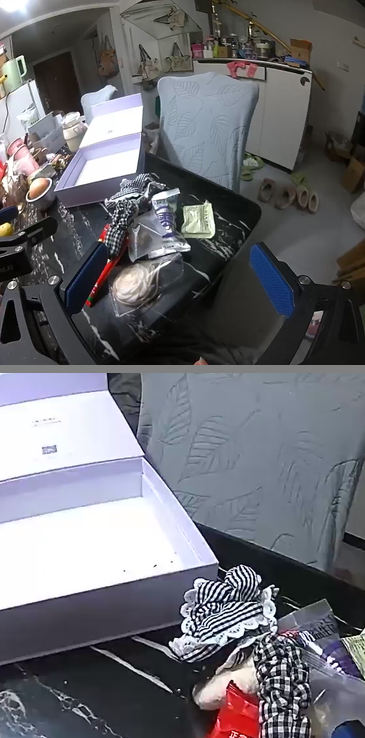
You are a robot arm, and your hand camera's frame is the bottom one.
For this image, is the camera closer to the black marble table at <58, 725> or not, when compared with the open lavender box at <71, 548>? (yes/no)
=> Yes
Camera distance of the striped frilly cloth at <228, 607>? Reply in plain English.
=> The striped frilly cloth at <228, 607> sits 0.276 metres from the camera.
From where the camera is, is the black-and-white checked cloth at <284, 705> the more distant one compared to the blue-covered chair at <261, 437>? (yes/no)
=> No
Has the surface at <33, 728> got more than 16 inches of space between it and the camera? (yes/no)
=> No
